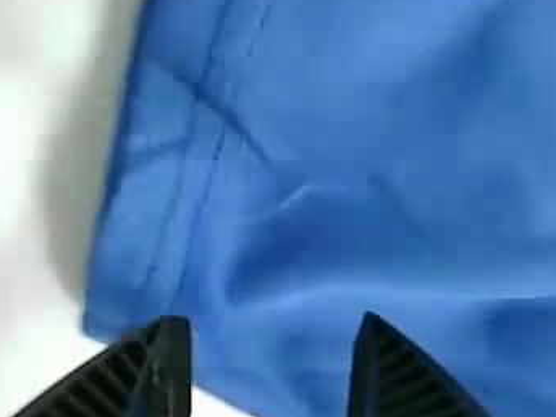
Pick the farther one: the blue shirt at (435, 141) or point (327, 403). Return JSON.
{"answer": "point (327, 403)"}
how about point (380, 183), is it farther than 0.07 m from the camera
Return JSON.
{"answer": true}
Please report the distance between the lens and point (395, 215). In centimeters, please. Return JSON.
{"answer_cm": 17.2}
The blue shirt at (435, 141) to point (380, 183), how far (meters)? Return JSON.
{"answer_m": 0.015}
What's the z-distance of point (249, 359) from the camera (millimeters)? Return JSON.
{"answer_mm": 181}
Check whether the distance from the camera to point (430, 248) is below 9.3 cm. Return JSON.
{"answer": false}
